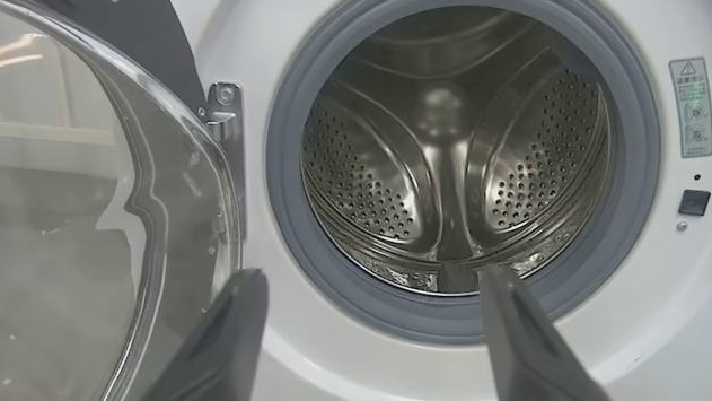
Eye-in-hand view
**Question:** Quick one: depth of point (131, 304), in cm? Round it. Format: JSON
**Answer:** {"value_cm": 38}

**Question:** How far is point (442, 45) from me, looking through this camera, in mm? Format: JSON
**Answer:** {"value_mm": 771}

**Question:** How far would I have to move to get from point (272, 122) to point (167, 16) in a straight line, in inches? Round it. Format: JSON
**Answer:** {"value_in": 5}

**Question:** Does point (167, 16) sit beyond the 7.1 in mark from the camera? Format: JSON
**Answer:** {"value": true}

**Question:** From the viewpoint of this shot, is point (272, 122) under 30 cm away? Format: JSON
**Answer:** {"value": false}

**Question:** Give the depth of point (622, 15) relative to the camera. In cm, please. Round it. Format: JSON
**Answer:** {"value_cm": 43}

